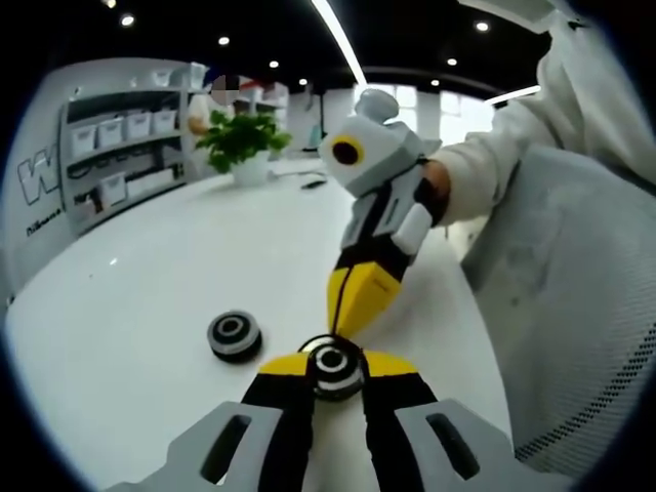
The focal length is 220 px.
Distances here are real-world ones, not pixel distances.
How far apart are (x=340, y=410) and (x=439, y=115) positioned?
5773 mm

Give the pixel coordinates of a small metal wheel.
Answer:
[332,367]

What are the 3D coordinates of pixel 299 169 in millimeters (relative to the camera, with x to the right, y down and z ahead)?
(-178, -421, 1071)

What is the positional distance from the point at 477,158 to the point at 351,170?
0.498ft

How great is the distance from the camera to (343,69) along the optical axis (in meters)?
3.616

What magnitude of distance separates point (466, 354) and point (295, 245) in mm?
247

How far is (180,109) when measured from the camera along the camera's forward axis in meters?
1.546

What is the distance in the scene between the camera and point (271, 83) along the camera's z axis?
3383 millimetres

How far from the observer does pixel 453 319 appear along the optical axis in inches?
6.71

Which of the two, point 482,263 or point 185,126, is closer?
point 482,263

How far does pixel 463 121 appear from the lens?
154.22 inches

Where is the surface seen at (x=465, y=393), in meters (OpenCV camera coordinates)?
(0.091, 0.098, 0.105)

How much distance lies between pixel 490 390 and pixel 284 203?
1.651 feet

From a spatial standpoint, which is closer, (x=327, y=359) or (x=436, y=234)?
(x=327, y=359)

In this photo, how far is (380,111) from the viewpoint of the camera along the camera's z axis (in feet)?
0.479

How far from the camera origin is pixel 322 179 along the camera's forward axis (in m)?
0.777

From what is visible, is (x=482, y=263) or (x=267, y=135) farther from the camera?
(x=267, y=135)

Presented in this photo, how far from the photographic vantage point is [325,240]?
314 millimetres
